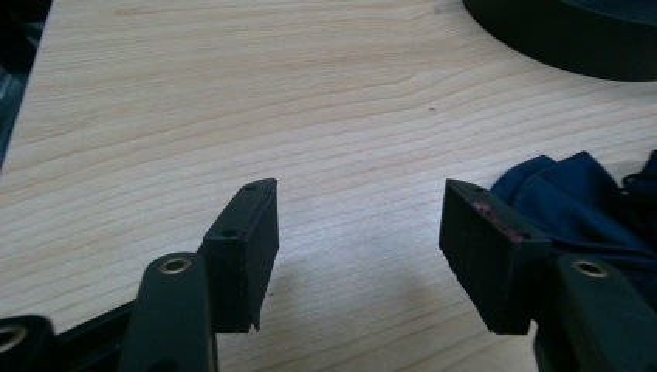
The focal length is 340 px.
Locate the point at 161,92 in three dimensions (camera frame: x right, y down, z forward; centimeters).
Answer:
(-8.1, -4.6, 16.2)

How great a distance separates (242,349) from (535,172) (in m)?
0.12

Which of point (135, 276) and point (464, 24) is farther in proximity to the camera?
point (464, 24)

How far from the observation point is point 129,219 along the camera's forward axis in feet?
0.41

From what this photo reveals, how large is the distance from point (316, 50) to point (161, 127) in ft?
0.29

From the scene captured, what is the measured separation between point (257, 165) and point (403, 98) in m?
0.08

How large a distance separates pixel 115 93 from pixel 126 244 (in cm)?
8.3

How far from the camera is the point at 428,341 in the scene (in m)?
0.10

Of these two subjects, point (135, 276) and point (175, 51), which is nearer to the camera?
point (135, 276)

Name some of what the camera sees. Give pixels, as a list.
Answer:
- bow tie (577, 202)

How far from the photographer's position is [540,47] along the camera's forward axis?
177 mm

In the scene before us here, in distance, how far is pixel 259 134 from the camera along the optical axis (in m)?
0.15

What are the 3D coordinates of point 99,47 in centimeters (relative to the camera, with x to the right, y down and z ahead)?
(-12.3, -7.5, 18.0)

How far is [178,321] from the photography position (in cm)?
5.2

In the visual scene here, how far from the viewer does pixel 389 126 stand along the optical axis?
15.4cm

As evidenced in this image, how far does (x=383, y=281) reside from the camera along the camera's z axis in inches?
4.55

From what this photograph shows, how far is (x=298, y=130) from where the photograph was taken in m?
0.15

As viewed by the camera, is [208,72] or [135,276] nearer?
[135,276]
